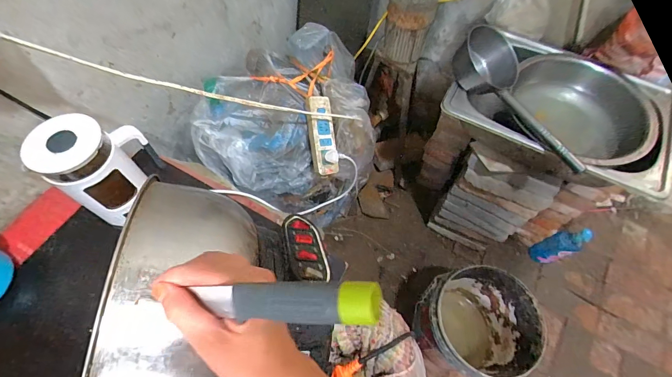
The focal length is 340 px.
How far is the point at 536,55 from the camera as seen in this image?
93.6 cm

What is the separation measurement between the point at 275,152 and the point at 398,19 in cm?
56.1

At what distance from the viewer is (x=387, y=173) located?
1397 mm

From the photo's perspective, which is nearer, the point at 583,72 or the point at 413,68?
the point at 583,72

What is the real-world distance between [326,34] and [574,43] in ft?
3.024

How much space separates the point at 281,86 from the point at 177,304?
0.618 m

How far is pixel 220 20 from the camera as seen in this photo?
2.821 feet

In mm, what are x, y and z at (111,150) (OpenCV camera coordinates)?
(-335, -56, 502)

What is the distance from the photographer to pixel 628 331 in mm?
1249

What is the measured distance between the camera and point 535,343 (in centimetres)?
92.4

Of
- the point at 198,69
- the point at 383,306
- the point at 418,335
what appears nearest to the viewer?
the point at 383,306

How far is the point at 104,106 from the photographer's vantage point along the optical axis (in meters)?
0.706

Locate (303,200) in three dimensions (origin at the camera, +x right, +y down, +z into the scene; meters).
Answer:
(-0.087, 0.033, 0.899)

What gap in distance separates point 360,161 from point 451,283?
2.110 feet

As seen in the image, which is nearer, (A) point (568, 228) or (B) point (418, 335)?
(B) point (418, 335)

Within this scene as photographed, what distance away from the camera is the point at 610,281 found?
138.6 cm

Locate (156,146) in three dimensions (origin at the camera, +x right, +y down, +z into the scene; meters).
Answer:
(-0.461, -0.107, 0.861)

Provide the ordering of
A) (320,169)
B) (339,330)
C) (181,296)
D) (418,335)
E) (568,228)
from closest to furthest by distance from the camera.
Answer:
(181,296), (339,330), (320,169), (418,335), (568,228)

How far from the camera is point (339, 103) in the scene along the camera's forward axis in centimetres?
79.8

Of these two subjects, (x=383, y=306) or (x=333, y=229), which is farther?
(x=333, y=229)

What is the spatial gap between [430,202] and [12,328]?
1.254 m

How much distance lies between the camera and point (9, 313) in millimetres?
562

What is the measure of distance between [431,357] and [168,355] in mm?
1050
